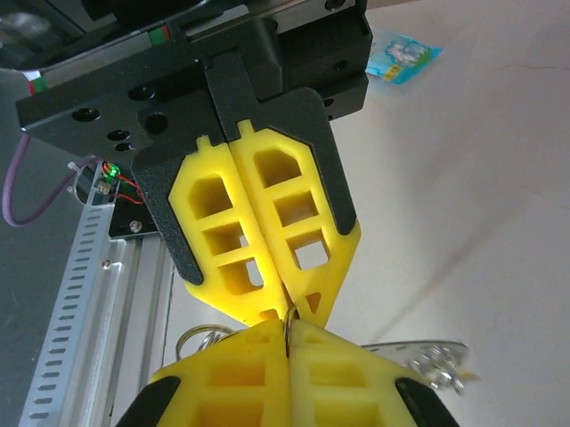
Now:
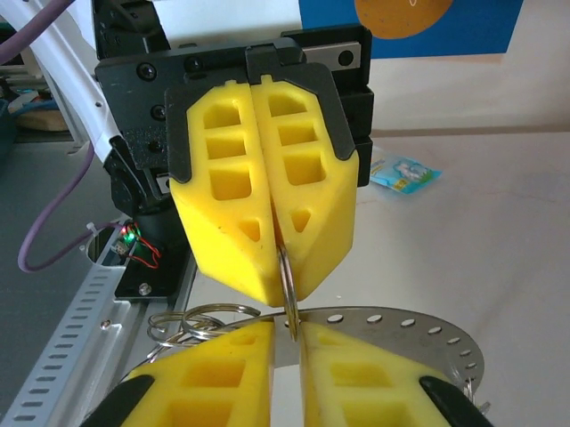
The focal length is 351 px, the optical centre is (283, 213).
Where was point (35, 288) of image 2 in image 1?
[36, 235]
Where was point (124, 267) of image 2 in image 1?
[113, 204]
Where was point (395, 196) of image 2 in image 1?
[387, 87]
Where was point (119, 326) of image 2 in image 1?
[119, 264]
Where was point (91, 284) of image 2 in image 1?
[86, 225]
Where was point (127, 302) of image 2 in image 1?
[123, 240]
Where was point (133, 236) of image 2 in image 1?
[114, 172]
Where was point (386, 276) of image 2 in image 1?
[375, 184]
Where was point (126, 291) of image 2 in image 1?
[118, 230]
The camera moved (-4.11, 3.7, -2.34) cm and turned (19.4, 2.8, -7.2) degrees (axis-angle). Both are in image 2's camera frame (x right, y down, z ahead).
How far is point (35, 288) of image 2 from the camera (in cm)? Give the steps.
In image 1: (36, 235)
Lens distortion: small
Corrected for the turn = (36, 235) rotated by (-19.4, -2.8, 7.2) degrees = (-18, 328)
Parallax in x = -18 - 35 = -53 px
Pixels from centre = -18 - 283 = -301 px
Depth = (focal length · move right - pixels from centre · move ahead) / parallax = (351 · (-4.11) - (-301) · (-2.34)) / (-53) = (-1442.61 - 704.34) / (-53) = -2146.95 / (-53) = 40.5 cm
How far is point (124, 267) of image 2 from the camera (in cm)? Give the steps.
In image 1: (113, 204)
Lens distortion: small
Corrected for the turn = (113, 204) rotated by (-19.4, -2.8, 7.2) degrees = (79, 303)
Parallax in x = 79 - 124 = -45 px
Pixels from centre = 79 - 283 = -204 px
Depth = (focal length · move right - pixels from centre · move ahead) / parallax = (351 · (-4.11) - (-204) · (-2.34)) / (-45) = (-1442.61 - 477.36) / (-45) = -1919.97 / (-45) = 42.7 cm
